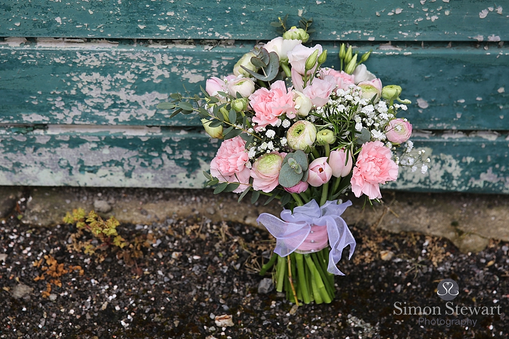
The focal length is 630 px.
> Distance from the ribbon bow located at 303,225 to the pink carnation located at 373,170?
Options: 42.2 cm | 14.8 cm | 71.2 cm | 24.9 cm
14.8 cm
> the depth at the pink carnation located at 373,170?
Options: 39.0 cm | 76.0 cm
76.0 cm
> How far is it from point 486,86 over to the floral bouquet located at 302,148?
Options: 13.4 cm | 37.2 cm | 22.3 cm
37.2 cm
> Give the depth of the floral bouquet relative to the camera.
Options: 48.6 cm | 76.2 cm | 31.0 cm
76.2 cm
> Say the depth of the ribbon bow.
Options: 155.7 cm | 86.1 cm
86.1 cm
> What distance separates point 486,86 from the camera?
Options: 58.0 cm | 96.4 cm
96.4 cm
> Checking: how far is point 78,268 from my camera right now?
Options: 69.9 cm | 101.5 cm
101.5 cm
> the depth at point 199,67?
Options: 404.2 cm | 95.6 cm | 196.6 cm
95.6 cm
